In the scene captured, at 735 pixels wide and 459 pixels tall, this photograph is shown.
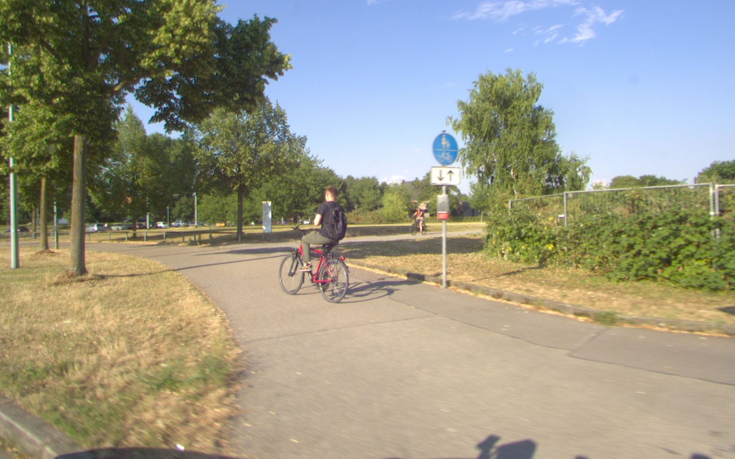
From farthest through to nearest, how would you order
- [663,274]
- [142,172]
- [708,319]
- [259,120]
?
[142,172] → [259,120] → [663,274] → [708,319]

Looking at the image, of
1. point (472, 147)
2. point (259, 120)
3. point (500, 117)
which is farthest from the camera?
point (472, 147)

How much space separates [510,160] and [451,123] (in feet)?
15.8

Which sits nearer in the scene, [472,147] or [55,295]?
[55,295]

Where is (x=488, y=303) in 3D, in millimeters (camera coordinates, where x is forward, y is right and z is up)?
(7641, 1924, -1133)

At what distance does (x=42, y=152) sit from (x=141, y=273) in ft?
12.8

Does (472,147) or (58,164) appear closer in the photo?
(58,164)

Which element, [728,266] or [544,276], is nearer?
[728,266]

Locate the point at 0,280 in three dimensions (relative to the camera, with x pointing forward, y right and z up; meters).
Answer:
(10.42, -8.60, -1.16)

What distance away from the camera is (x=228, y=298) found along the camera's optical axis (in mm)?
8271

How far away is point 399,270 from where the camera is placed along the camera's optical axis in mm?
10863

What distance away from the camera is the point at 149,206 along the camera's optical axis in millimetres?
30643

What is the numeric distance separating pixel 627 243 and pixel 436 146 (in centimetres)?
471

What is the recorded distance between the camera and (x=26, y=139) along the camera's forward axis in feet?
39.1

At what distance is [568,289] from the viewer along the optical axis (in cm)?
892

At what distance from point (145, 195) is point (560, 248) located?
87.7 feet

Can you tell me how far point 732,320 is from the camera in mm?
6124

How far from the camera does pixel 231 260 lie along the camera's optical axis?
14.6 m

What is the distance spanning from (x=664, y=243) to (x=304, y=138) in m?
18.6

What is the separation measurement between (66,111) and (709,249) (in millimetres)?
12585

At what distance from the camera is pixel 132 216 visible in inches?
1219

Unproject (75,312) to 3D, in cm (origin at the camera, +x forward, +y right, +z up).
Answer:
(717, -465, -127)

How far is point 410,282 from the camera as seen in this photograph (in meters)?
9.56
